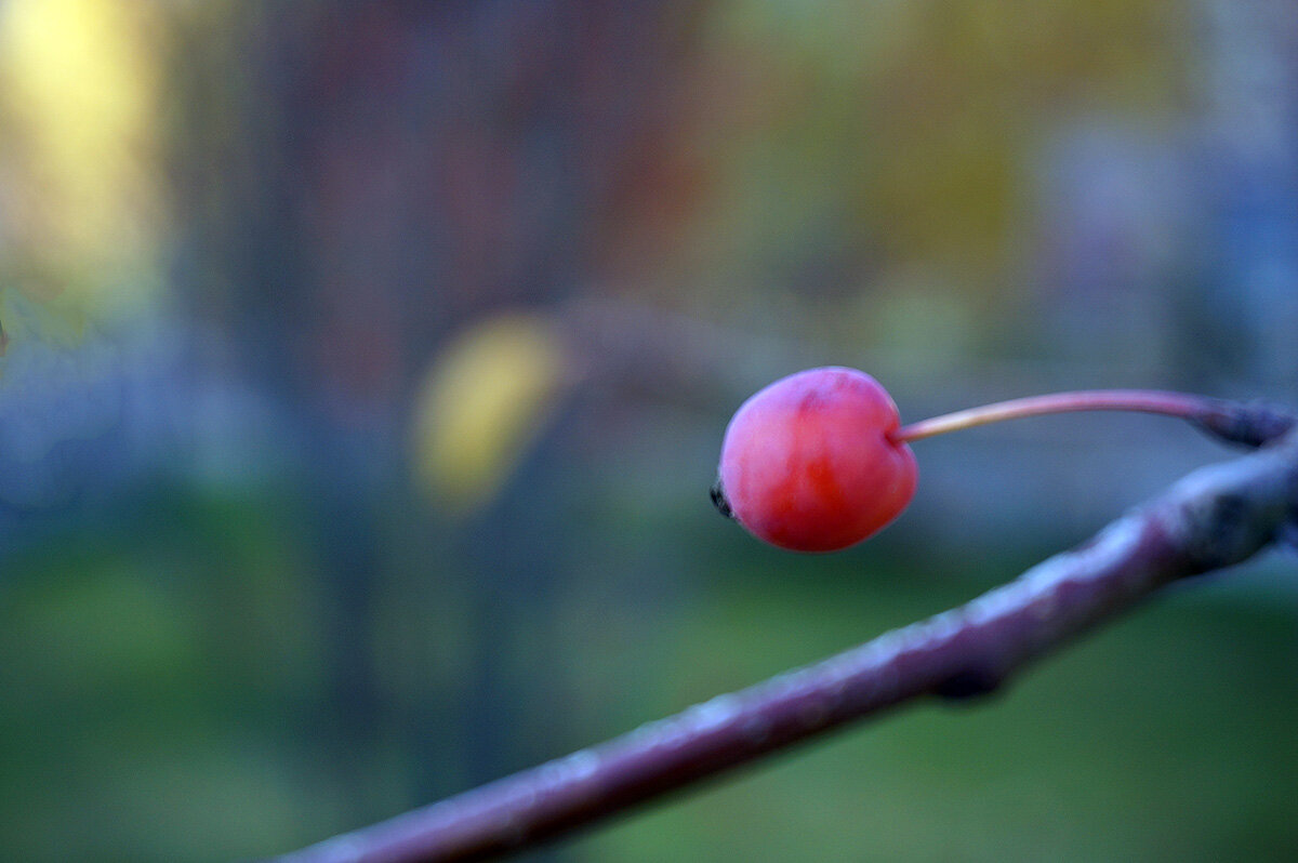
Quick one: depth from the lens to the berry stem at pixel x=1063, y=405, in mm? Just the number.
105
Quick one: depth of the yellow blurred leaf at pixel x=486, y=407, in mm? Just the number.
420
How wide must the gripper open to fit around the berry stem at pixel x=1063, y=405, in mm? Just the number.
1
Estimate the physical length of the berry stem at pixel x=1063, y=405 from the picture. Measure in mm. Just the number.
19
